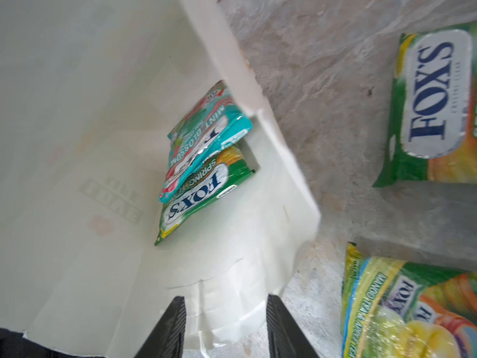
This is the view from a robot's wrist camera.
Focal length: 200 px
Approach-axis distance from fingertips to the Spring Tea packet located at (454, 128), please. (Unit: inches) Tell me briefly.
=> 3.4 inches from the fingertips.
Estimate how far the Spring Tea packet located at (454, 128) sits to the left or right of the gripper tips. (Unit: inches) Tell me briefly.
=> Approximately 6.6 inches to the right.
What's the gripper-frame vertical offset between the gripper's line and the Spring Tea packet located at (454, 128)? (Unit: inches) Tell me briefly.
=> That's 2.4 inches up, gripper frame.
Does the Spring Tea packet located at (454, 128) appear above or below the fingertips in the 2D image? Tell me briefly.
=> The Spring Tea packet located at (454, 128) appears above the fingertips in the 2D image.
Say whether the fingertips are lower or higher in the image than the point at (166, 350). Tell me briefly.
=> In the image, the fingertips appear higher than the point at (166, 350).
